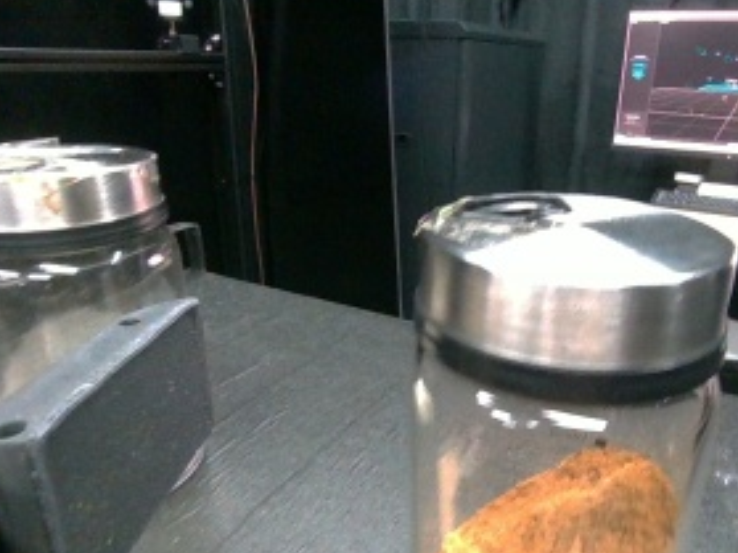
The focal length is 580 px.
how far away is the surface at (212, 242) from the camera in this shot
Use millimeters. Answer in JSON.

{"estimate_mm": 1380}

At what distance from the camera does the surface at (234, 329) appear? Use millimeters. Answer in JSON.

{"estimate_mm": 292}

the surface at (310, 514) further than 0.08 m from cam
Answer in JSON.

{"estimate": true}

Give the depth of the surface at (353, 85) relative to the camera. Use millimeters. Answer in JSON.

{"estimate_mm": 1151}

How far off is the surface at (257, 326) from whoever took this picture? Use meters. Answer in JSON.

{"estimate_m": 0.292}

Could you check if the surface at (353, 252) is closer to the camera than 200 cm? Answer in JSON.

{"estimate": true}

